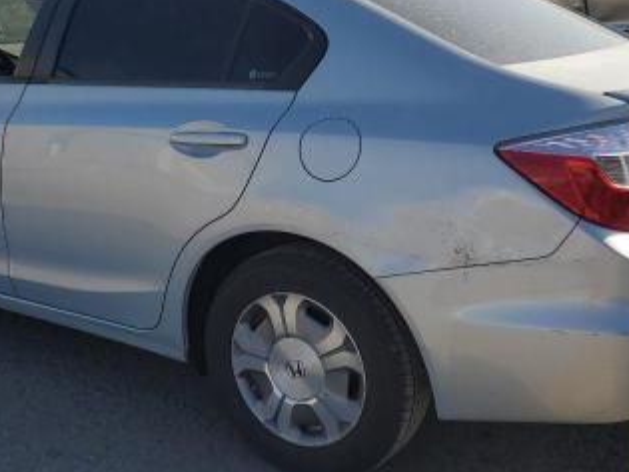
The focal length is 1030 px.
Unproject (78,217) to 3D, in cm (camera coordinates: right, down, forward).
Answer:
(-82, -7, 353)

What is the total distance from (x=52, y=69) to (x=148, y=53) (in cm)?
43

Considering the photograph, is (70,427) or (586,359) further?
(70,427)

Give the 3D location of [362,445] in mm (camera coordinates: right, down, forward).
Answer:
(139, 617, 3068)

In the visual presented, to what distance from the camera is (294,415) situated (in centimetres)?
320

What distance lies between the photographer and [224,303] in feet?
10.6

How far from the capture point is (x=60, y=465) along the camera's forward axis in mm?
3285

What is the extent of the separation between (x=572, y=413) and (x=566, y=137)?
752 millimetres

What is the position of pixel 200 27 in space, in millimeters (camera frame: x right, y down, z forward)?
(-379, -694, 3380)

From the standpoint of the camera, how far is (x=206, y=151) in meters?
3.20

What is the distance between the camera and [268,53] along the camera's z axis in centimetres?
321

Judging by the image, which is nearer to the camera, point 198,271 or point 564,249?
point 564,249

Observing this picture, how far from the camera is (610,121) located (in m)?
2.77

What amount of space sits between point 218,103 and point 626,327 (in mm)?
1376

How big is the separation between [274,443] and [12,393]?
1.13 m

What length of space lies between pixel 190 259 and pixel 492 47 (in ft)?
3.76

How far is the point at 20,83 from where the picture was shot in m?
3.72

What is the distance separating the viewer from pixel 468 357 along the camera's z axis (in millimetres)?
2868

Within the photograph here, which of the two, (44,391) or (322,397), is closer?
(322,397)

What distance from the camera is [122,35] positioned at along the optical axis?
11.6ft

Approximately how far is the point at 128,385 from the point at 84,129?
1.03 metres
